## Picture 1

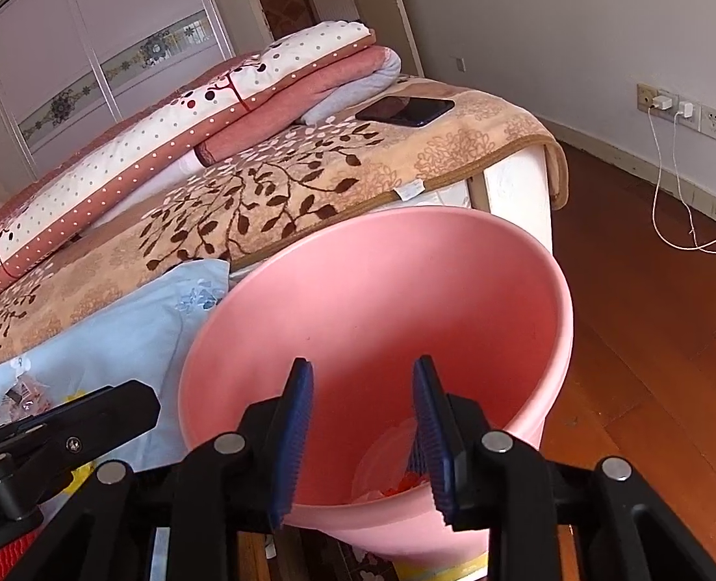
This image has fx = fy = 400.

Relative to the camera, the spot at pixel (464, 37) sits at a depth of 67.9in.
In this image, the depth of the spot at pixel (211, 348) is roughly 9.8in.
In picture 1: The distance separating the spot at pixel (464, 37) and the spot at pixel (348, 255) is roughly 78.4in.
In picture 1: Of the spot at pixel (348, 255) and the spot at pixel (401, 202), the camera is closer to the spot at pixel (348, 255).
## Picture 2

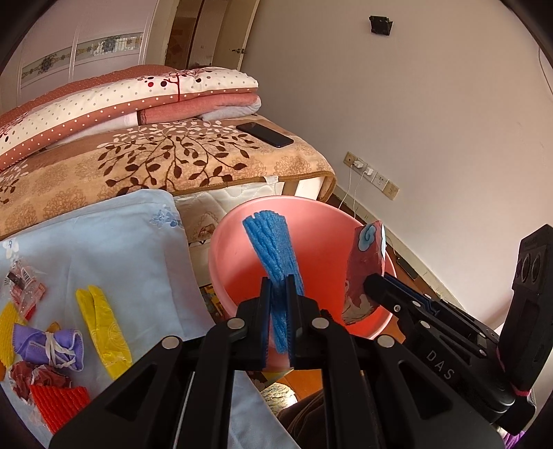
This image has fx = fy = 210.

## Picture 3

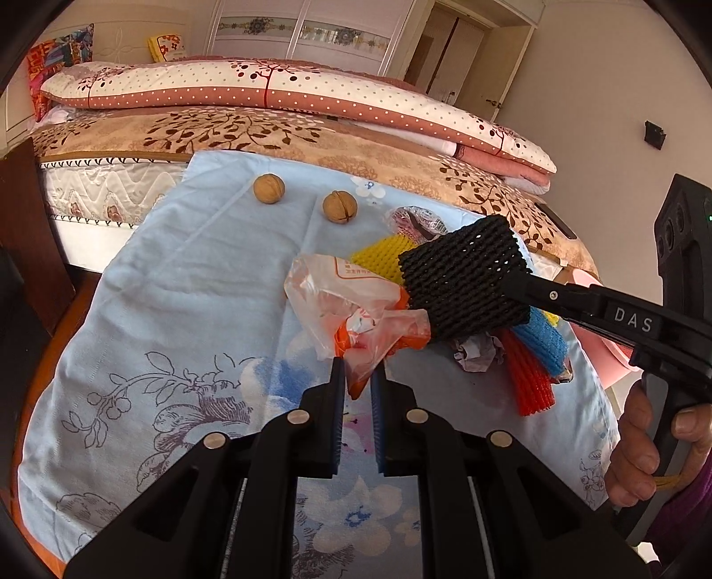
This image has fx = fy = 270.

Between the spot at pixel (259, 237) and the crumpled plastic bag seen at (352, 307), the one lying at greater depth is the spot at pixel (259, 237).
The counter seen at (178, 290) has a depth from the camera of 6.6in.
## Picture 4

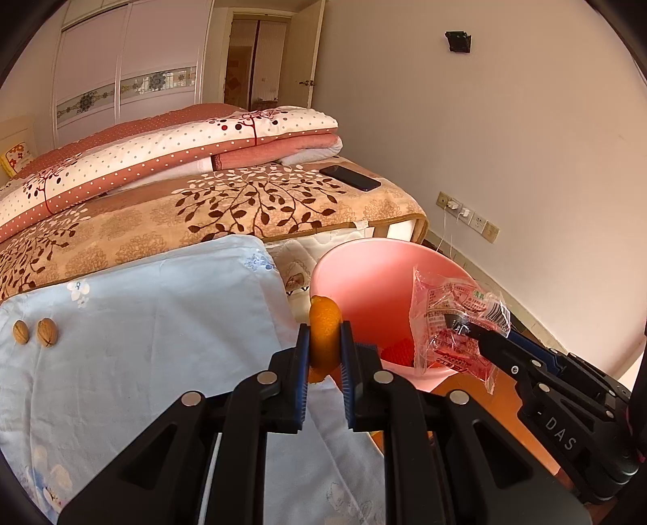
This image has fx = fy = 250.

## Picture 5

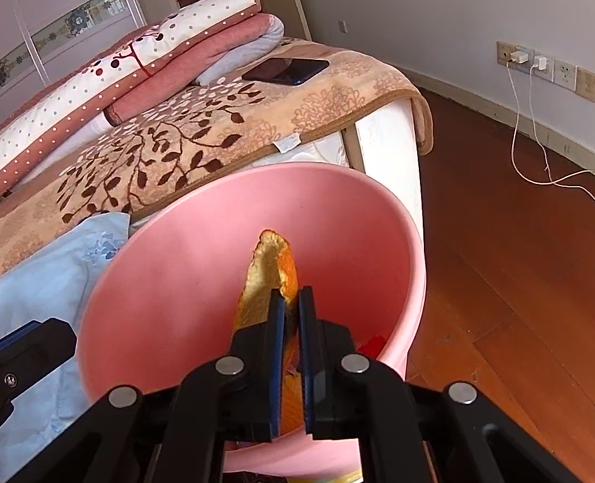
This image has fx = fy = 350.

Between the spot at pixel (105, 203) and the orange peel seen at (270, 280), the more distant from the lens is the spot at pixel (105, 203).
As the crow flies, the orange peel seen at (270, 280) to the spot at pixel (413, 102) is 16.6in.
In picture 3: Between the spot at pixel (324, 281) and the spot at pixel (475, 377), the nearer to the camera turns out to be the spot at pixel (324, 281).
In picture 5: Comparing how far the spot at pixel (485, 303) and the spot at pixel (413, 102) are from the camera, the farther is the spot at pixel (485, 303).
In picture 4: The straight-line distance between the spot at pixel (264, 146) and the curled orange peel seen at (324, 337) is 24.0in.
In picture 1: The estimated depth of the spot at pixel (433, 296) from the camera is 12.0in.
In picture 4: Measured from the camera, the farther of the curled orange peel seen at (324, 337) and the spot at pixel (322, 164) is the spot at pixel (322, 164).
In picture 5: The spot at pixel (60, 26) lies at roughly 66.8in from the camera.
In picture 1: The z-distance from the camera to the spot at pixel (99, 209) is 23.9in.
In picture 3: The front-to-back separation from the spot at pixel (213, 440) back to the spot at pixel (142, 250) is 4.5in.
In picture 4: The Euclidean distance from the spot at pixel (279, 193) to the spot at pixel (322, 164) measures 9.9in.
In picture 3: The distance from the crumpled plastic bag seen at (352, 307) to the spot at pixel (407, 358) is 3.5in.
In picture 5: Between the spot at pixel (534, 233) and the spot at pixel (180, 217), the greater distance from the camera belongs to the spot at pixel (534, 233).
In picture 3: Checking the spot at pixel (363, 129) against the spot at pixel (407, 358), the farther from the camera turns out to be the spot at pixel (363, 129).
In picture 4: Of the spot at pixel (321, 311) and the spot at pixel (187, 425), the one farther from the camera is the spot at pixel (321, 311).
